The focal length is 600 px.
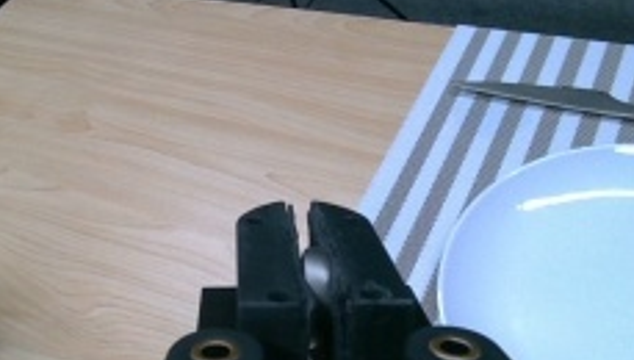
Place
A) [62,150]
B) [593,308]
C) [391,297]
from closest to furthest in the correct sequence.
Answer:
[391,297]
[593,308]
[62,150]

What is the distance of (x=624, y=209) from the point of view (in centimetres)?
35.6

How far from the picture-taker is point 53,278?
0.388 metres

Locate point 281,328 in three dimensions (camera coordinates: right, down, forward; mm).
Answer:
(-5, 19, 76)

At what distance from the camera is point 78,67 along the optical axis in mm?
544

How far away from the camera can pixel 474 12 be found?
5.088 feet

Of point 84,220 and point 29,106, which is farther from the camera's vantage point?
point 29,106

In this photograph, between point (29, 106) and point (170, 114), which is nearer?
point (170, 114)

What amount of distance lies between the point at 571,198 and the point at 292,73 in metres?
0.228

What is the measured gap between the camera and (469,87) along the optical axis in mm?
442

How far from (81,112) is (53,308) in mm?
195

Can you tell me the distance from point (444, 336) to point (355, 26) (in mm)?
464

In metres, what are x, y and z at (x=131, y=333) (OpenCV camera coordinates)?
(-0.113, 0.094, 0.352)

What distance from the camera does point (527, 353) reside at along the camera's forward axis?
0.310 metres

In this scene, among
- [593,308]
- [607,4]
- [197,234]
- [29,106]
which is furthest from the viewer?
[607,4]

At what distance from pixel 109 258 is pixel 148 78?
7.40 inches

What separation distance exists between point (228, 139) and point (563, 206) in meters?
0.230

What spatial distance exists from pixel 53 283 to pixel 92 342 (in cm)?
6.0

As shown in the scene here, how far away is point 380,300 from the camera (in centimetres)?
7.8

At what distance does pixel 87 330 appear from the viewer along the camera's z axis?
35.7cm

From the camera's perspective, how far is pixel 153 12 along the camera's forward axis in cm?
58.3

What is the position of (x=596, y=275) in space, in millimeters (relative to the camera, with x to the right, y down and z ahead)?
(146, 51, 333)

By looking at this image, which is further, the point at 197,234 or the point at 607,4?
the point at 607,4
